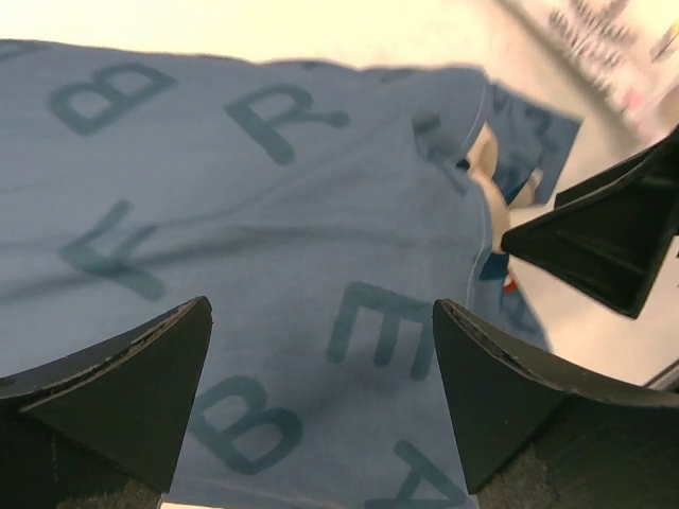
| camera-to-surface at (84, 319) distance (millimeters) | 197 |
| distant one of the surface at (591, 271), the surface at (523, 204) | surface at (523, 204) |
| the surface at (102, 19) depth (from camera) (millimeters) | 433 |
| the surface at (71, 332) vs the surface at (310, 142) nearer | surface at (71, 332) |
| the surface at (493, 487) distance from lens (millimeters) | 92 |
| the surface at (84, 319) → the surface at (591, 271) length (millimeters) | 252 |
